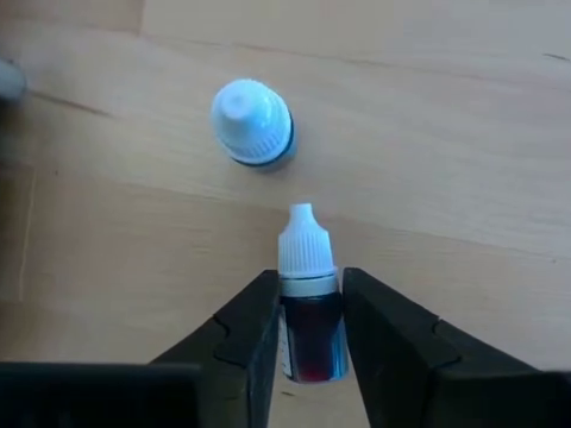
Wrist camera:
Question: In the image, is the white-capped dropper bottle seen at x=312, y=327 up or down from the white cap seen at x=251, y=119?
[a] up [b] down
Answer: b

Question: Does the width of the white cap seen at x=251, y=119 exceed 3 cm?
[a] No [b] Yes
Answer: a

